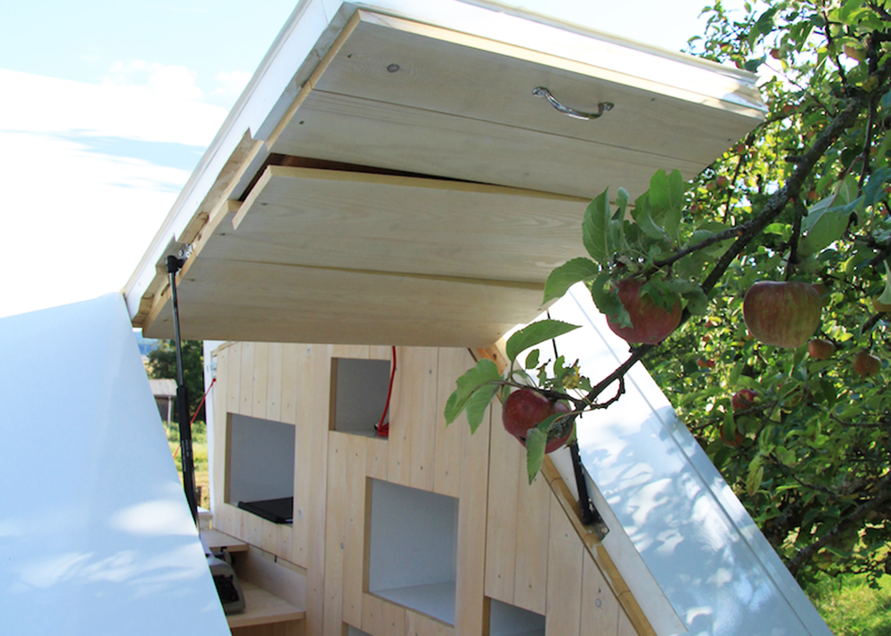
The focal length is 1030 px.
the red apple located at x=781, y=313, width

roughly 7.5 cm

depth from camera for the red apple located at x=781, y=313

roughly 99.4 cm

